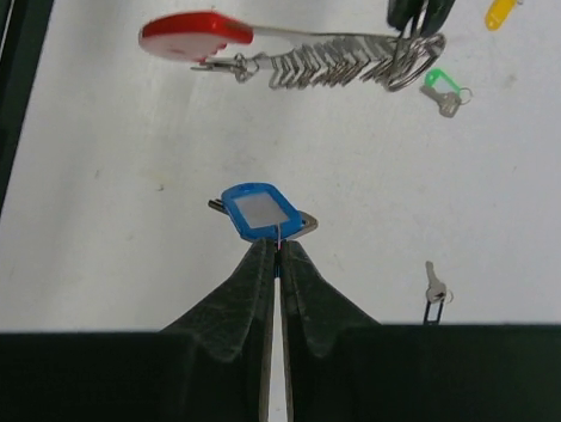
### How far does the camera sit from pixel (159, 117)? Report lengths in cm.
36.8

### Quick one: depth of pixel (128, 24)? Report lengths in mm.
341

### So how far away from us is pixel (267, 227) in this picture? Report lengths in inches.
6.0

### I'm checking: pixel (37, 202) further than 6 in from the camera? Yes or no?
yes

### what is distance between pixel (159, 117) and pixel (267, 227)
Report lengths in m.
0.246

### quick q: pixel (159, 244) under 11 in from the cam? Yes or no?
no

